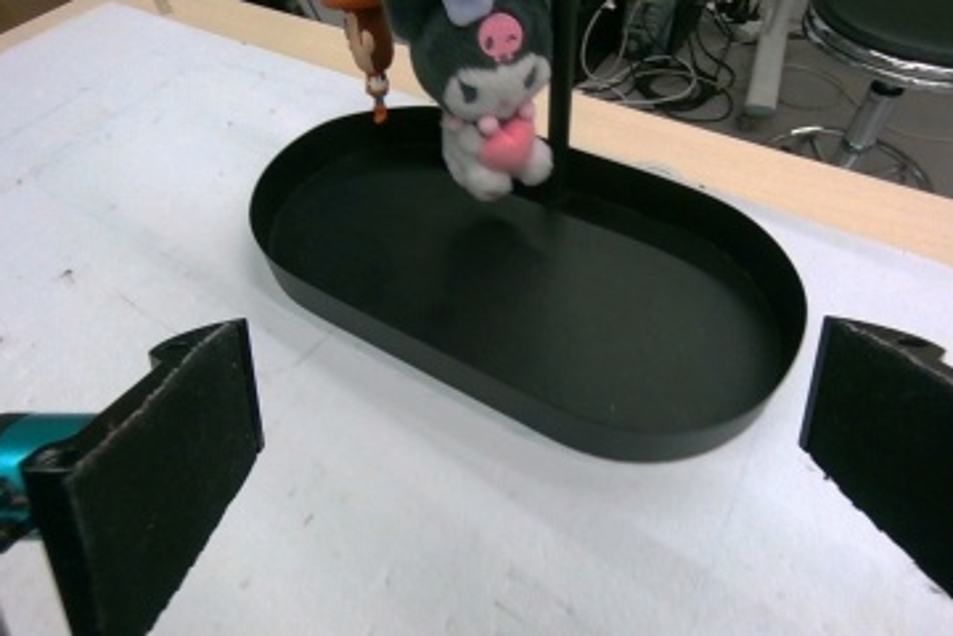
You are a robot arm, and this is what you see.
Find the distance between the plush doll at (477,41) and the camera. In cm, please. Roughly 24.1 cm
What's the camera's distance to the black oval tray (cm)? Roughly 30.2 cm
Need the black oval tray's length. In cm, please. Roughly 29.8 cm
